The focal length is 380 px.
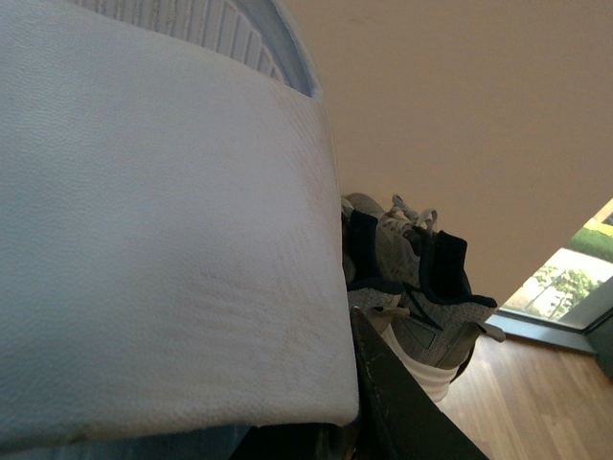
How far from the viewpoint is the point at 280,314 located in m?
0.067

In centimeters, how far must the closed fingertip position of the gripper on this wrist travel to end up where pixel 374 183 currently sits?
46.1

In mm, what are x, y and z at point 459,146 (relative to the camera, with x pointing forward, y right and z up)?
(512, 205, 119)

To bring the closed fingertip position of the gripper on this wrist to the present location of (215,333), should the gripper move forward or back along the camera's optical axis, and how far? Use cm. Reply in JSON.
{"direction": "back", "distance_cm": 3.8}

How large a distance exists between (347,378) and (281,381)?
14mm

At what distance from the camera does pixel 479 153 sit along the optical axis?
0.520 m

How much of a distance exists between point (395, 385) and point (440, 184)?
0.519 meters

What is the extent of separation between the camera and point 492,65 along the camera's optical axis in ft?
1.478

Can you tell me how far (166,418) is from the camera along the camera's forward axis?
0.197 feet

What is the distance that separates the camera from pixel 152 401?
6.0 cm

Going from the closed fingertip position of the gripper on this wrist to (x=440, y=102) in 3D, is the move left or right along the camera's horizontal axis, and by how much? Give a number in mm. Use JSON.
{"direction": "right", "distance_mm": 159}

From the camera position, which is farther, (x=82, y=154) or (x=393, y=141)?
(x=393, y=141)

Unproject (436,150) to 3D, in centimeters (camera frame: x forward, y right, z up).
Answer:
(51.5, 17.5, 11.3)

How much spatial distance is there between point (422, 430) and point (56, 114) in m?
0.079

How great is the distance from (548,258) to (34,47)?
0.749 m

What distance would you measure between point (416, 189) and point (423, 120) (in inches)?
4.07

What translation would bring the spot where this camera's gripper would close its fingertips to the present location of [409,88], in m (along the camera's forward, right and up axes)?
(0.362, 0.117, 0.200)

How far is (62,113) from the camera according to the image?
63mm

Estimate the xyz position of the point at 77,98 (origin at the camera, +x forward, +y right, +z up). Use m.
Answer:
(0.066, -0.040, 0.024)

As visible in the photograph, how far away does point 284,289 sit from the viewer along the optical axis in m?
0.069

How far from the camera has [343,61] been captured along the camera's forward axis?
0.441 m

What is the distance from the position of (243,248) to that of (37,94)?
0.043 m

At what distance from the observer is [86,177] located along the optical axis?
0.199 feet

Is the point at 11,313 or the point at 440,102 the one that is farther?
the point at 440,102

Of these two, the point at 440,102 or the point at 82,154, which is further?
the point at 440,102
